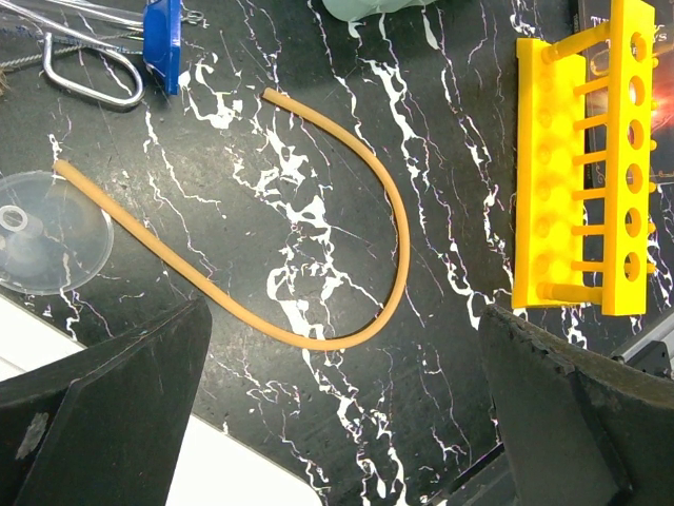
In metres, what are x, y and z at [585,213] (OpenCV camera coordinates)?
(0.239, -0.038, 0.431)

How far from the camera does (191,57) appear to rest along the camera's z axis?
27.2 cm

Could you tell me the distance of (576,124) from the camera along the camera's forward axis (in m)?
0.397

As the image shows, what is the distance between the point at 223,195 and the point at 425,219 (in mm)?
154

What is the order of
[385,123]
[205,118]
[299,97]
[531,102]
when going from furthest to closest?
1. [531,102]
2. [385,123]
3. [299,97]
4. [205,118]

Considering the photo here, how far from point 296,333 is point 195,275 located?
0.248 feet

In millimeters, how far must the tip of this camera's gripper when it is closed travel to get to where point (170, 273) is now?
153

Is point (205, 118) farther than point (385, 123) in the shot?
No

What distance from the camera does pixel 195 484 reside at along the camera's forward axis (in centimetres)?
26.2

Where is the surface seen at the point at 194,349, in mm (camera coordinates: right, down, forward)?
(-43, 29, 139)

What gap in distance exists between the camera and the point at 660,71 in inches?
18.37

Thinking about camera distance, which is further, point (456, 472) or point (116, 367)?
point (456, 472)

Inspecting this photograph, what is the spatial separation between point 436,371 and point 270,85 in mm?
241

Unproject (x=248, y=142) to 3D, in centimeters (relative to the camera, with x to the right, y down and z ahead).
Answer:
(-5.6, -6.9, 28.8)

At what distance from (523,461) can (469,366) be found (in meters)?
0.268

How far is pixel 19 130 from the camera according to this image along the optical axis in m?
0.234

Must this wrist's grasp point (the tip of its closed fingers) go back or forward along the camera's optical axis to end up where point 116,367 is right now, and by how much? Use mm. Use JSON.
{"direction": "back", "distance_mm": 56}

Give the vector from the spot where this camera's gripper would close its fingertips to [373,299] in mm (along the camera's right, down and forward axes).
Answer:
(25, 15, 179)

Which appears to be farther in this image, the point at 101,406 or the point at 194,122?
the point at 194,122

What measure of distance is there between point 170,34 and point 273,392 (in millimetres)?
212

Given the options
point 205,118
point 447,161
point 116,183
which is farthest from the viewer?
point 447,161

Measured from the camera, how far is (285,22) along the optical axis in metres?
0.299

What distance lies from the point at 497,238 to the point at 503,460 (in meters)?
0.192

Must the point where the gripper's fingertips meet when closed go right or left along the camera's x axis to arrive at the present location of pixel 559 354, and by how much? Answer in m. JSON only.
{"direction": "right", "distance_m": 0.047}

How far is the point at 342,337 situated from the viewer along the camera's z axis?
1.033 feet

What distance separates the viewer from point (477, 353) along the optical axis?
37.3 centimetres

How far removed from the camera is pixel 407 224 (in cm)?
33.4
